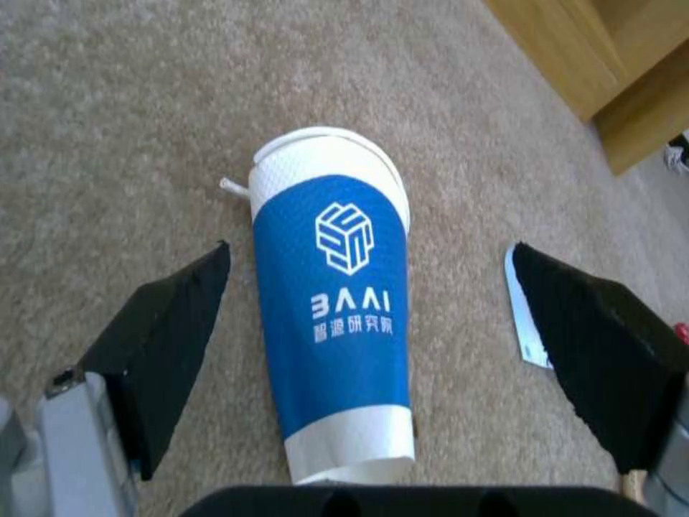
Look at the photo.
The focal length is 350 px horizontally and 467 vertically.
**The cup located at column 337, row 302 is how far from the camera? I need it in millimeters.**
160 millimeters.

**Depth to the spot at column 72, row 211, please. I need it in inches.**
6.1 inches.

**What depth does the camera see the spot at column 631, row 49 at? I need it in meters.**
0.637 meters.

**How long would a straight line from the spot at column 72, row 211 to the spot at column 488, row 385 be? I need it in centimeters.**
27.8 centimeters.

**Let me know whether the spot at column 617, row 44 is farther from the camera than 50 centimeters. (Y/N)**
Y.

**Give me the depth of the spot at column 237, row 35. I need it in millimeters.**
250 millimeters.

